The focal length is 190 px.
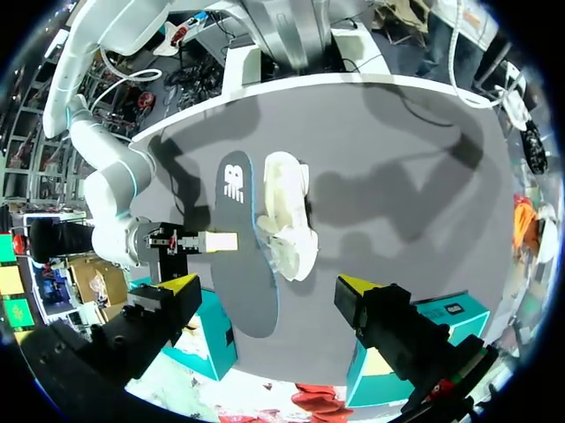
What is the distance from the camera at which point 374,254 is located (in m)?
0.40

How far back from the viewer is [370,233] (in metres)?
0.40

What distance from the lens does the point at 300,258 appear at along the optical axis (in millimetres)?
386

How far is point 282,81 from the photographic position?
47.6 centimetres

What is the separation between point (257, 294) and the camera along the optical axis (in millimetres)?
217

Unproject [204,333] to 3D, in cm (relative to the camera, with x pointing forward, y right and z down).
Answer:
(38.4, -18.3, 32.4)

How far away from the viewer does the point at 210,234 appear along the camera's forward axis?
22.6 centimetres

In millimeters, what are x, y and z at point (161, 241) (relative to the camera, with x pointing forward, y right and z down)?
(217, -153, 43)

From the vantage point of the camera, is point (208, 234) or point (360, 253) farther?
point (360, 253)

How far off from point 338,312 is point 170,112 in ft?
7.13

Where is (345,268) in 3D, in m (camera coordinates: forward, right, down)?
(0.419, 0.173, 0.144)

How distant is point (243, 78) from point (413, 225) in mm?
937

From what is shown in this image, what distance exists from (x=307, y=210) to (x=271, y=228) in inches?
5.63

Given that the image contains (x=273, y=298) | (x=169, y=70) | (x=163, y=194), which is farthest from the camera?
(x=169, y=70)

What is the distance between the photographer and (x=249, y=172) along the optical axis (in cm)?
24.3

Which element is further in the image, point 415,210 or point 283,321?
point 283,321

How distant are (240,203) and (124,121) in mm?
2588

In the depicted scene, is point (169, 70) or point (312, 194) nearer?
point (312, 194)

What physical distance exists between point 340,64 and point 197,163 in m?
0.81

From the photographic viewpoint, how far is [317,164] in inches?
17.35

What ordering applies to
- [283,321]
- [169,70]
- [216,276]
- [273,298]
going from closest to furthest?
[273,298] < [216,276] < [283,321] < [169,70]

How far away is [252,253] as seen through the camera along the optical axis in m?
0.23

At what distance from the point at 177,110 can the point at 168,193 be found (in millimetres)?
1473
